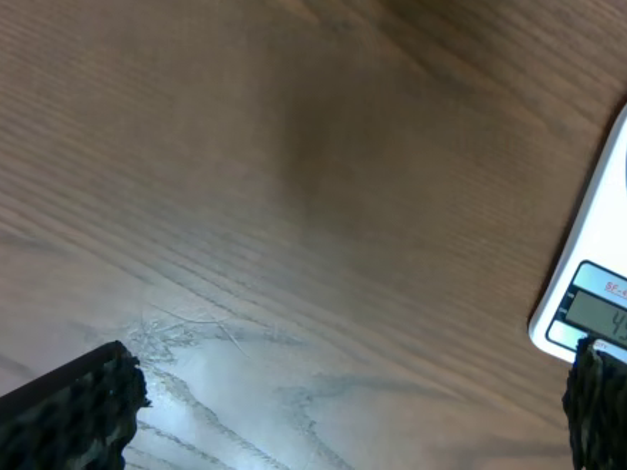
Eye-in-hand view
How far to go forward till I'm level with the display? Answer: Roughly 15.6 centimeters
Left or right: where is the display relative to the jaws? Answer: Right
